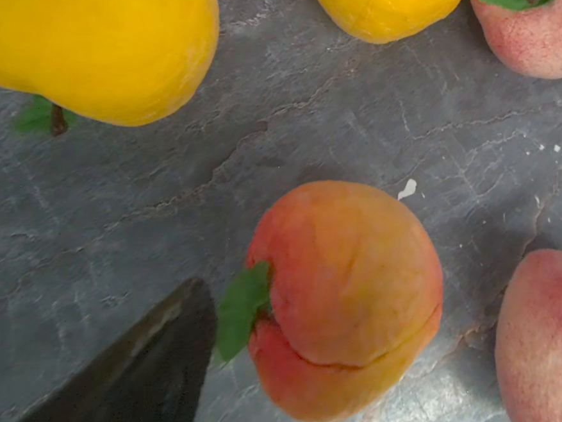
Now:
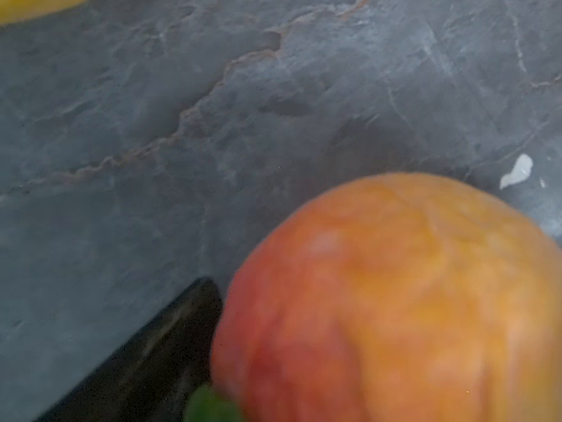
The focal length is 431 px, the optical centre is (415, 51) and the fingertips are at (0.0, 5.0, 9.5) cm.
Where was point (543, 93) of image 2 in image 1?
[420, 143]
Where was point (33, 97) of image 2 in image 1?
[134, 167]
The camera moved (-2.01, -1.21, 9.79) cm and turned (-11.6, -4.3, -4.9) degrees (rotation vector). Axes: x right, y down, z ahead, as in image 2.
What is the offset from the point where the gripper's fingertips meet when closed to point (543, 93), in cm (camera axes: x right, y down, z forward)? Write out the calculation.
Match in image 1: (420, 143)
Lens distortion: small
With the camera's turn undone = (420, 143) rotated by (11.6, 4.3, 4.9) degrees = (448, 56)
Disparity in x = 448 - 543 = -95 px
Pixels from centre = 448 - 415 = 33 px
Depth = (focal length × move right - pixels from centre × move ahead) / disparity = (431 × (-2.01) - 33 × 9.79) / (-95) = (-866.31 - 323.07) / (-95) = -1189.38 / (-95) = 12.5 cm
Right of the camera = (x - centre x) × depth / focal length = (543 - 415) × 12.5 / 431 = 3.7 cm
Down from the camera = (y - centre y) × depth / focal length = (93 - 51) × 12.5 / 431 = 1.2 cm
Offset = (right, down, depth) - fingertips = (3.7, 1.2, 12.5) - (0.0, 5.0, 9.5) = (3.7, -3.8, 3.0) cm
If I closed now, would that point be between the fingertips? no
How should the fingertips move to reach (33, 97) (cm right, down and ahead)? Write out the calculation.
Match in image 1: (134, 167)
Lens distortion: small
With the camera's turn undone = (134, 167) rotated by (11.6, 4.3, 4.9) degrees = (180, 53)
Disparity in x = 180 - 33 = 147 px
Pixels from centre = 180 - 415 = -235 px
Depth = (focal length × move right - pixels from centre × move ahead) / disparity = (431 × (-2.01) - (-235) × 9.79) / 147 = (-866.31 - (-2300.65)) / 147 = 1434.34 / 147 = 9.8 cm
Right of the camera = (x - centre x) × depth / focal length = (33 - 415) × 9.8 / 431 = -8.7 cm
Down from the camera = (y - centre y) × depth / focal length = (97 - 51) × 9.8 / 431 = 1.0 cm
Offset = (right, down, depth) - fingertips = (-8.7, 1.0, 9.8) - (0.0, 5.0, 9.5) = (-8.7, -4.0, 0.3) cm
If I closed now, would that point be between the fingertips? no
